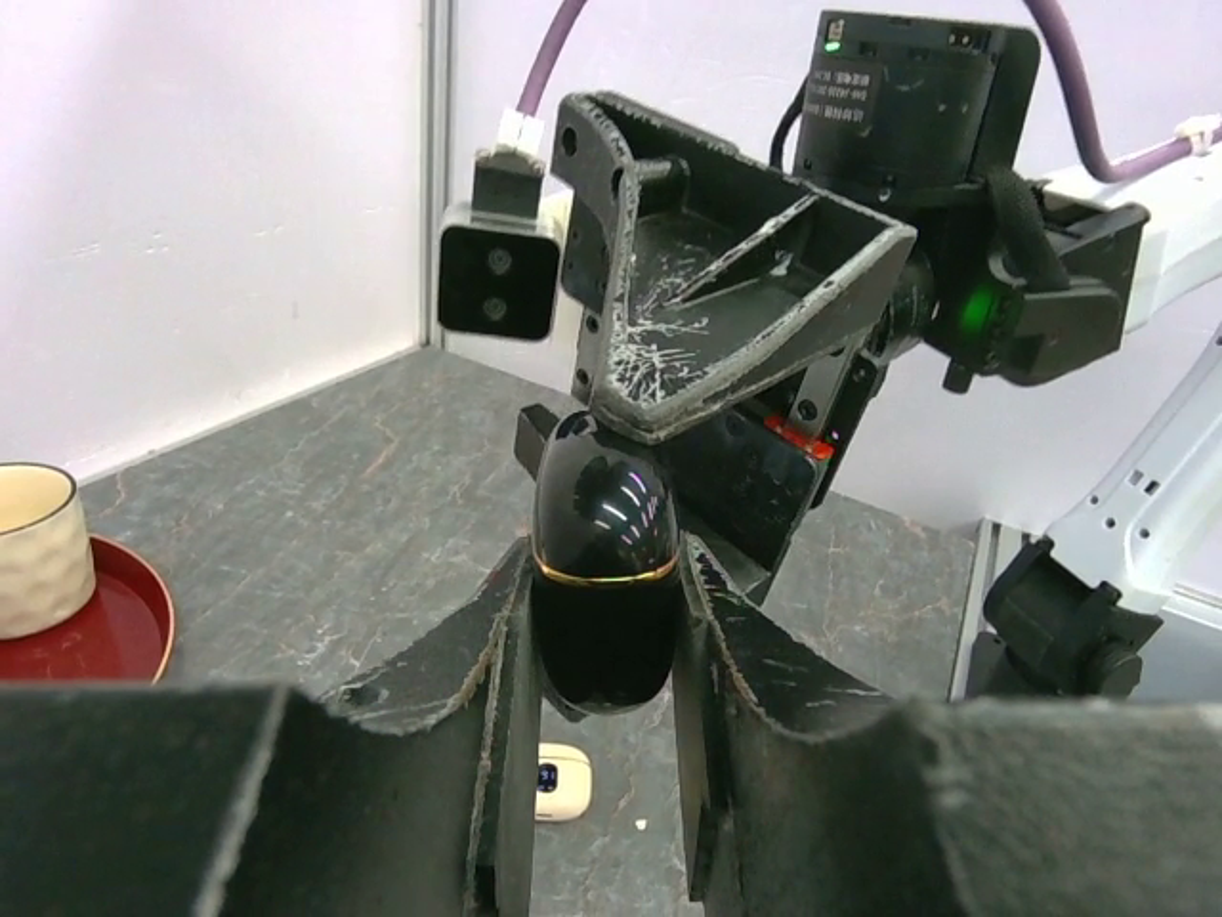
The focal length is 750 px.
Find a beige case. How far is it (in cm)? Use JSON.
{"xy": [566, 803], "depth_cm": 42.4}
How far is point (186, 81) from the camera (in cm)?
63.7
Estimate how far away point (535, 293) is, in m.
0.259
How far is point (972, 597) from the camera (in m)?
0.672
